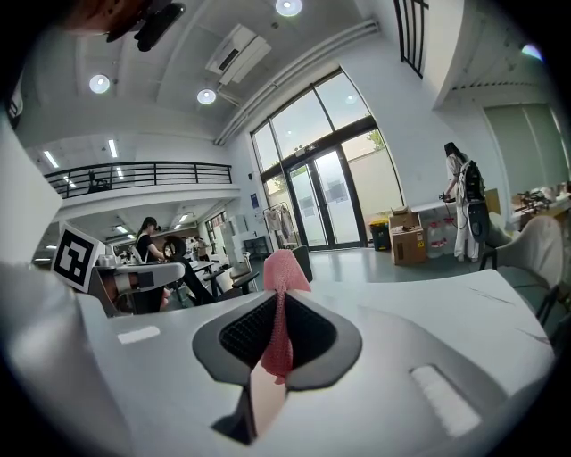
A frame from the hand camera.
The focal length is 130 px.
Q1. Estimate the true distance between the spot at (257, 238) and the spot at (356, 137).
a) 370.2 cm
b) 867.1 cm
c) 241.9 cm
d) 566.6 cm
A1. a

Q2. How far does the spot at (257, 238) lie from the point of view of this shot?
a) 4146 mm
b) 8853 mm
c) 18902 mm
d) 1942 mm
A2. a

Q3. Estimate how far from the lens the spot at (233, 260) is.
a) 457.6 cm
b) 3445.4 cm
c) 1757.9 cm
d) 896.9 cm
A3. a

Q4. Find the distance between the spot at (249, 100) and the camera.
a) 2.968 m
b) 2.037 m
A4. a

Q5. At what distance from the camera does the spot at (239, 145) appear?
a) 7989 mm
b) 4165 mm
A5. b

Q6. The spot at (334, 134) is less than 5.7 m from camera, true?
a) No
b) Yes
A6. b

